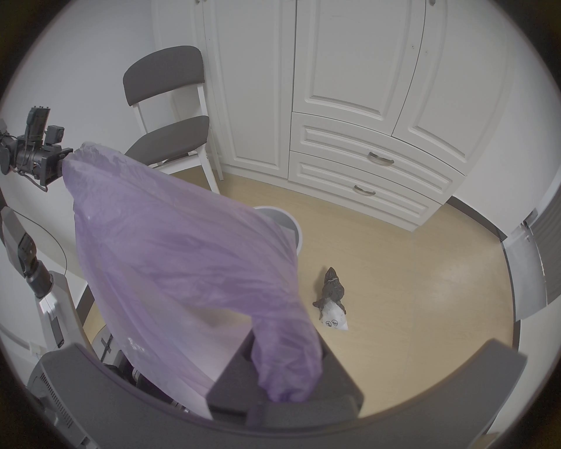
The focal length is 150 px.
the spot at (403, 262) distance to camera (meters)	0.624
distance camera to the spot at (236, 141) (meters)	0.743
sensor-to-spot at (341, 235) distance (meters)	0.716
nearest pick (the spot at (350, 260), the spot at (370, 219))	spot at (350, 260)
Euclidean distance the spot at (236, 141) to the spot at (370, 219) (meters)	0.860
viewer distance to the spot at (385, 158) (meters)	0.505
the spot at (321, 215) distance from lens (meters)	0.787
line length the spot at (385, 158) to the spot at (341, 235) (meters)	0.400
